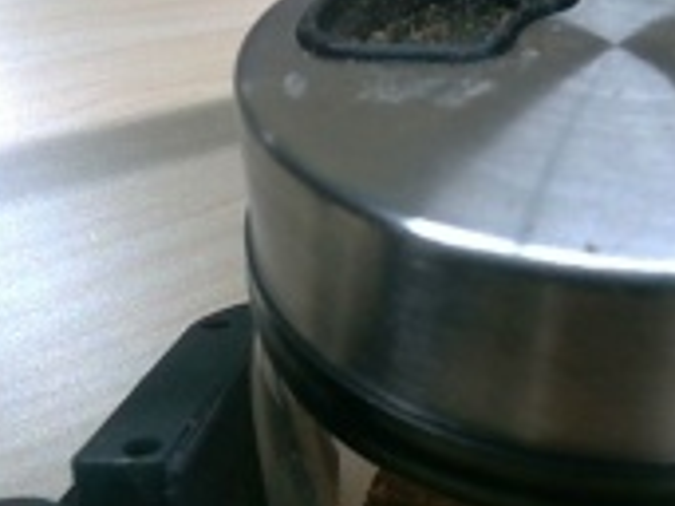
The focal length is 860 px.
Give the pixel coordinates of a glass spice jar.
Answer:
(590, 409)

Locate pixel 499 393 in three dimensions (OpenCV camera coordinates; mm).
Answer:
(11, 9, 55)

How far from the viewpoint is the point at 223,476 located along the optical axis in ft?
0.26

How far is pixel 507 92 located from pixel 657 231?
0.063ft

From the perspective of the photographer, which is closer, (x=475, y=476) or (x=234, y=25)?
(x=475, y=476)

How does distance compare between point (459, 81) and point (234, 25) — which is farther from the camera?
point (234, 25)

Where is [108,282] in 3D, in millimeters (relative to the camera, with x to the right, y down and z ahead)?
(-58, 8, 233)

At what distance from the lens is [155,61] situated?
1.131 ft

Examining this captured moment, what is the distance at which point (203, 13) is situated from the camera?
1.264 ft

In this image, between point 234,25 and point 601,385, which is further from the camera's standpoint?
point 234,25

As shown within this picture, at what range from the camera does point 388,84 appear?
67mm

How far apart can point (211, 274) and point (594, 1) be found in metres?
0.17

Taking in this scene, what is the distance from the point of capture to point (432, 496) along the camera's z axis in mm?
61

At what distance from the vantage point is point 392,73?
0.07m

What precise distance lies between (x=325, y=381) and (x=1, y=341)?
171 mm

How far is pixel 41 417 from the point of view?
19.5 centimetres

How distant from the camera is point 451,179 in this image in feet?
0.19
